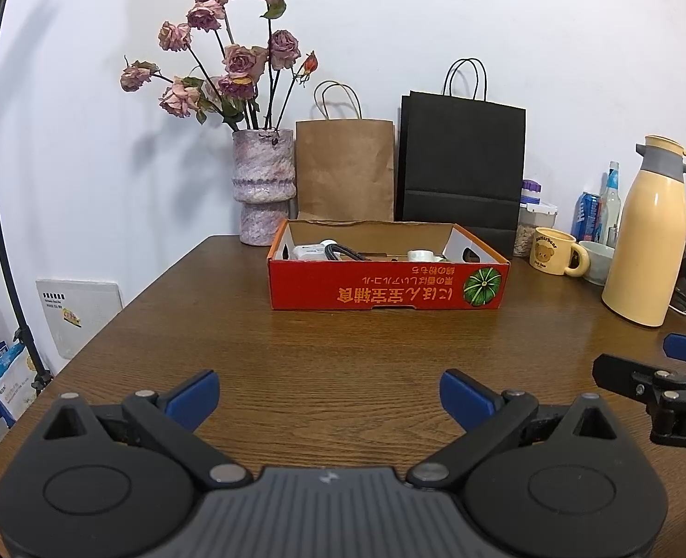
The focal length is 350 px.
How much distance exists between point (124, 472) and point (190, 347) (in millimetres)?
340

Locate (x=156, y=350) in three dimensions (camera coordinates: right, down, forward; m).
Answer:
(-0.213, 0.081, 0.351)

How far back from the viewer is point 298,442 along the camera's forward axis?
0.814ft

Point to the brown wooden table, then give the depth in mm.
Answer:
(333, 348), 376 mm

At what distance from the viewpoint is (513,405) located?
8.6 centimetres

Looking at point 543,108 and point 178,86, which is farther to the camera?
point 543,108

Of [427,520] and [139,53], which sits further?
[139,53]

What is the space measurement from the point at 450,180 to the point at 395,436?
1.755ft

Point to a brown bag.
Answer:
[344, 167]

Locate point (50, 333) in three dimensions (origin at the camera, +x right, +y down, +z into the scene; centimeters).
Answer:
(-111.2, 20.2, 95.7)

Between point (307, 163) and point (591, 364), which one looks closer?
point (591, 364)

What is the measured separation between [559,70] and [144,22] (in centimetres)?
105.9

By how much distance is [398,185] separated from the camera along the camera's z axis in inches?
27.32

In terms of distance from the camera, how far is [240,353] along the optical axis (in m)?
0.359

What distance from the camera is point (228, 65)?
479 millimetres

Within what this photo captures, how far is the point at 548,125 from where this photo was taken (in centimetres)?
68.8

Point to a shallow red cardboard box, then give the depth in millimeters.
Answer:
(386, 288), 446 millimeters

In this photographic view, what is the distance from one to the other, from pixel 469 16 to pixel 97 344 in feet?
3.119

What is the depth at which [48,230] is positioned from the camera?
811 mm

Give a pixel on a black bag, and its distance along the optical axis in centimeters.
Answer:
[462,158], 63.0 centimeters

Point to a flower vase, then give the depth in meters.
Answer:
(263, 186), 0.648 meters

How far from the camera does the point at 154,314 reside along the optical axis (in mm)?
426

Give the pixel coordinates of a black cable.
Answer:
(339, 251)
